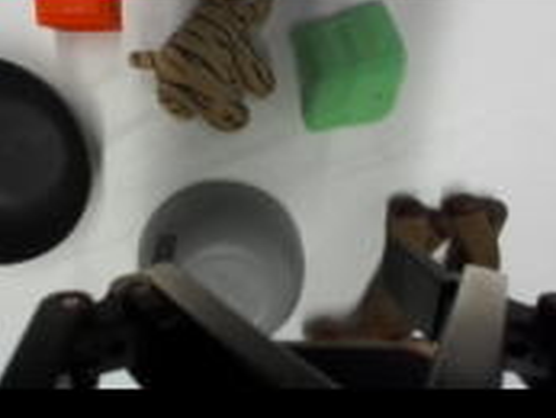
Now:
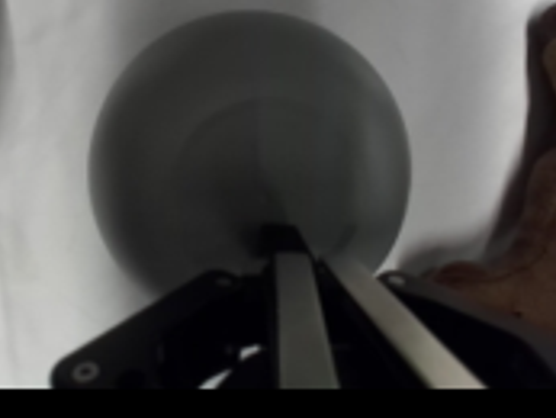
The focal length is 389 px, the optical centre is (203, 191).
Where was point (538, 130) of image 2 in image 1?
[390, 257]
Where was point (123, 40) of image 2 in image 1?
[163, 189]
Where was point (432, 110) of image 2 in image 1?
[329, 241]
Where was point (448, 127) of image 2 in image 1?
[337, 250]
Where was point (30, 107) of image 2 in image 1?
[109, 217]
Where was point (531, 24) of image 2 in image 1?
[390, 202]
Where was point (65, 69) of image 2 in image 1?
[130, 200]
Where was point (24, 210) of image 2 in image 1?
[99, 268]
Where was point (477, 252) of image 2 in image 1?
[349, 318]
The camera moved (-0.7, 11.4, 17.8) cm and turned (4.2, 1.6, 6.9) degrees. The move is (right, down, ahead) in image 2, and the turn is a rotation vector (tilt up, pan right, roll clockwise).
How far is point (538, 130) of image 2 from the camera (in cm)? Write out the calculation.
Same point in image 1: (390, 257)
Lens distortion: small
Corrected for the turn = (390, 257) rotated by (-4.2, -1.6, -6.9) degrees = (387, 263)
Shift in x = 387 − 538 = -151 px
Pixels from centre = 387 − 203 = 184 px
Depth = (focal length × move right − pixels from centre × move ahead) ÷ shift = (389 × (-0.7) − 184 × 17.8) ÷ (-151) = (-272.3 − 3275.2) ÷ (-151) = -3547.5 ÷ (-151) = 23.5 cm
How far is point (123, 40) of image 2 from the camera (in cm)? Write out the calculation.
Same point in image 1: (163, 189)
Lens distortion: small
Corrected for the turn = (163, 189) rotated by (-4.2, -1.6, -6.9) degrees = (154, 223)
Shift in y = 223 − 40 = 183 px
Pixels from centre = 223 − 191 = 32 px
Depth = (focal length × move down − pixels from centre × move ahead) ÷ shift = (389 × 11.4 − 32 × 17.8) ÷ 183 = (4434.6 − 569.6) ÷ 183 = 3865 ÷ 183 = 21.1 cm
